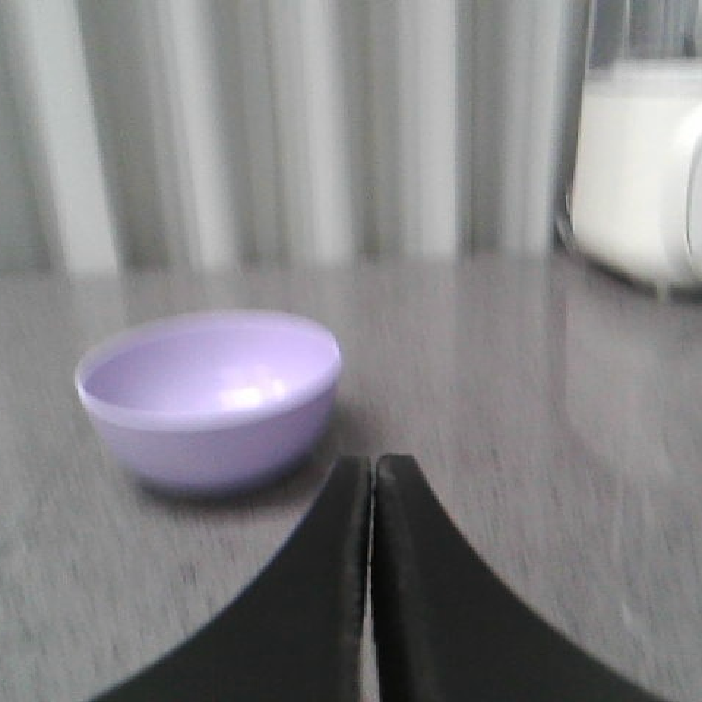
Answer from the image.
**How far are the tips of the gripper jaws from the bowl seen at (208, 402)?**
Around 32.2cm

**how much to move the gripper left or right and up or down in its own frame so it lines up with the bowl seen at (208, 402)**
9.5cm to the left; 12.4cm down

